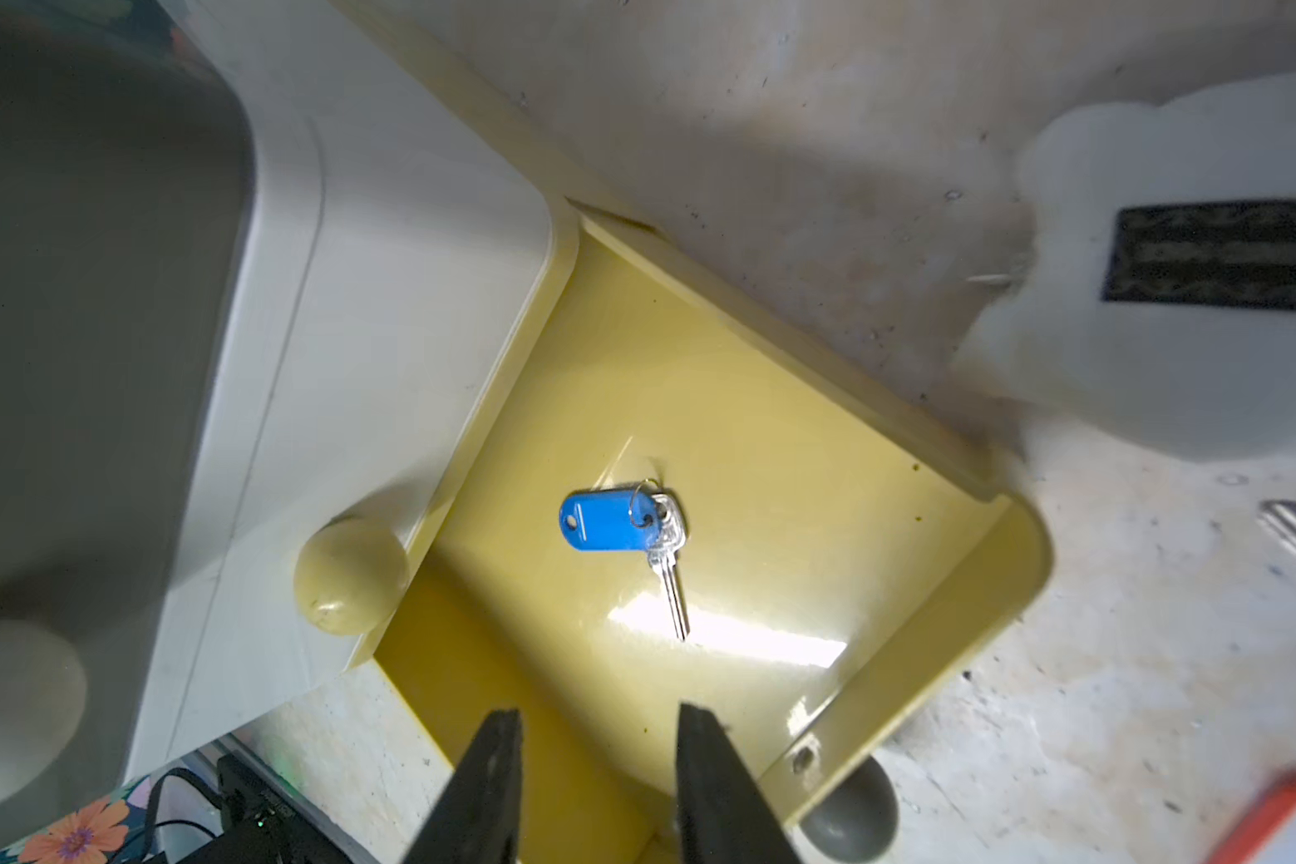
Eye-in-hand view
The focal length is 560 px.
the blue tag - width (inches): 0.9
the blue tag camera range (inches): 8.9
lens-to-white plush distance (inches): 4.1
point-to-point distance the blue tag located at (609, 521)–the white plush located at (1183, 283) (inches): 6.7
